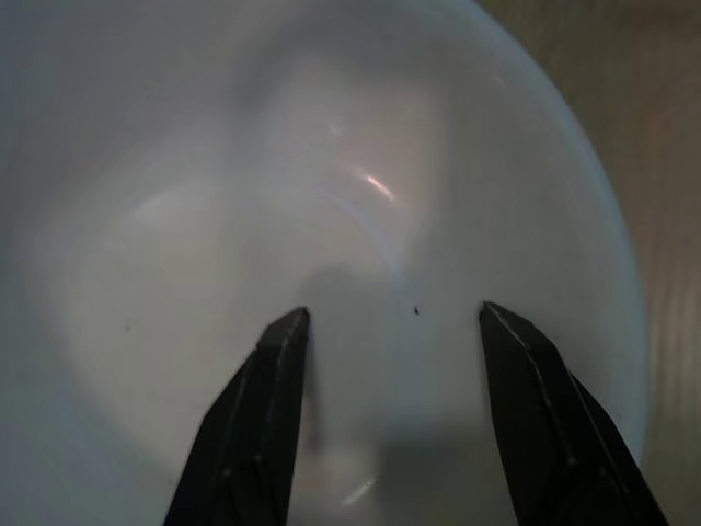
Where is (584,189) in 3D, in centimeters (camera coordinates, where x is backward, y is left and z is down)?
(-8.5, -4.4, -1.4)

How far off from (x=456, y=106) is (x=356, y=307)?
0.176 feet

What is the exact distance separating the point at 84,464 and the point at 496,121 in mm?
122

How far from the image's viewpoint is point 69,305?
11.2 cm

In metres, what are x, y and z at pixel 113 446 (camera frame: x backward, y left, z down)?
(-0.108, 0.059, 0.045)

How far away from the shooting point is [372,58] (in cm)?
9.9

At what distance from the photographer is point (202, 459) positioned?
0.067 metres

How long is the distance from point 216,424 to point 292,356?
2.2cm

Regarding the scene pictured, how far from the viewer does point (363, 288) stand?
0.116 metres

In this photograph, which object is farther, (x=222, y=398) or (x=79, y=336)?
(x=79, y=336)

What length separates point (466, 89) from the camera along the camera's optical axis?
94mm

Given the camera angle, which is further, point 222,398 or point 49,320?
point 49,320

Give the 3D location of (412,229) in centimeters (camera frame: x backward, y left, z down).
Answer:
(-11.4, -1.5, -0.8)

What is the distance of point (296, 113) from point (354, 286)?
4.6cm

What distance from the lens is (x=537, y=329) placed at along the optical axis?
0.089 metres

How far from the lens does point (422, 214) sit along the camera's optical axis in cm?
11.2

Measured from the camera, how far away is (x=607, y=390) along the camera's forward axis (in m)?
0.079

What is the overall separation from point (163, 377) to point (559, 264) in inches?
3.79

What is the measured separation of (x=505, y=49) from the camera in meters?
0.086

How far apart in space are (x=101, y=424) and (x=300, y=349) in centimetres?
5.6
